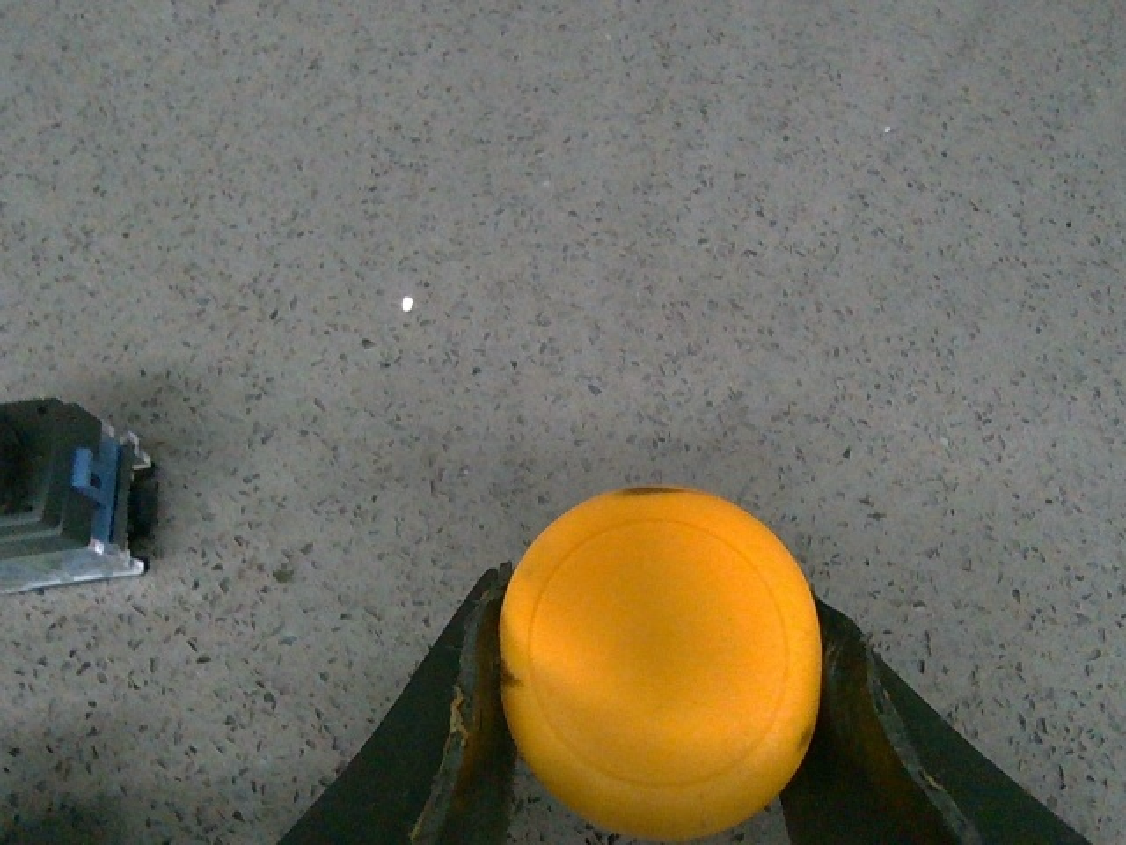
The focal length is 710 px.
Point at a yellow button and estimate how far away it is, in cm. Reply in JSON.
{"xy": [662, 638], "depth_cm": 7.8}
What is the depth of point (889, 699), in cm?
7.1
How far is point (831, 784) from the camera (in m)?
0.07
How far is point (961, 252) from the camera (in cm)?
22.6
